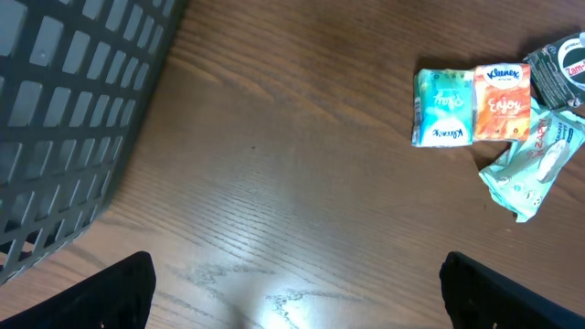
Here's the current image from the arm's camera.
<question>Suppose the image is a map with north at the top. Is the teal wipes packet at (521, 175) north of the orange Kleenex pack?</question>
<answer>No</answer>
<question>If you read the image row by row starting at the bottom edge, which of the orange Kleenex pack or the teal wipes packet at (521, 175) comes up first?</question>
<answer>The teal wipes packet</answer>
